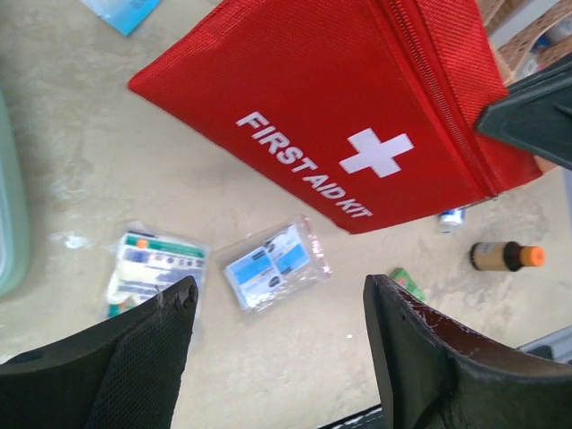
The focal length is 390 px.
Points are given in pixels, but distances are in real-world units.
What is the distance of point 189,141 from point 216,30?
298mm

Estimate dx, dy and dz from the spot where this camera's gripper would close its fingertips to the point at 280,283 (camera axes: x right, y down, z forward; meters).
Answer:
(-0.007, 0.053, 0.292)

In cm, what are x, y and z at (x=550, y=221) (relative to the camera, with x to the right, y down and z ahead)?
(49.1, 1.2, 67.9)

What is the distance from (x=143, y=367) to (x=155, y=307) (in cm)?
1.7

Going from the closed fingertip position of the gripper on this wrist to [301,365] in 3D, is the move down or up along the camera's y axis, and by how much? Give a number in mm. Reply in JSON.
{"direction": "down", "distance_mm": 154}

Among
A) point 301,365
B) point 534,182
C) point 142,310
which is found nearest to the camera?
point 142,310

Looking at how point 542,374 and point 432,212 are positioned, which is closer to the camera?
point 542,374

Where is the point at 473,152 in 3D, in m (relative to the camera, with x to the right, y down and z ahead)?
(0.097, -0.032, 0.192)

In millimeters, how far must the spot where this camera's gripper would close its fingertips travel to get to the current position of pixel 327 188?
86

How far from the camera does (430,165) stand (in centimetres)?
20.0

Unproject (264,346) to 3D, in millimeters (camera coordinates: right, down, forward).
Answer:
(-25, 151, 441)

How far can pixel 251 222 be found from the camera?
450mm

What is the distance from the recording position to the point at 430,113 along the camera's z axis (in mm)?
171

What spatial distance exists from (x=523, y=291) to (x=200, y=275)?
54.6 centimetres

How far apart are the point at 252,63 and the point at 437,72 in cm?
7.6

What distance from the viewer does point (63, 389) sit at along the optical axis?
0.216 ft

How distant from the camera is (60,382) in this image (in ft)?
0.21

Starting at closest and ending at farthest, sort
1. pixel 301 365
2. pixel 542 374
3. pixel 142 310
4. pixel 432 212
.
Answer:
1. pixel 542 374
2. pixel 142 310
3. pixel 432 212
4. pixel 301 365

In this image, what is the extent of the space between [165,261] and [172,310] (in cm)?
28.9

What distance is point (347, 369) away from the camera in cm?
48.0

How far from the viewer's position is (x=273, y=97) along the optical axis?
166 millimetres

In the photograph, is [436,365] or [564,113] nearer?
[436,365]

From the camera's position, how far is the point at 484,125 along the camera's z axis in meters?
0.18

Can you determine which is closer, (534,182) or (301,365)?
(301,365)

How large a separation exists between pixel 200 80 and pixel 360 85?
0.216 ft

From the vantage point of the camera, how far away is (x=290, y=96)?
16.5 cm

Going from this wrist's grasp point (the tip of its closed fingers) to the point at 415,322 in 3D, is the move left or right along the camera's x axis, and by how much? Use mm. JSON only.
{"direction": "right", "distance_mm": 33}
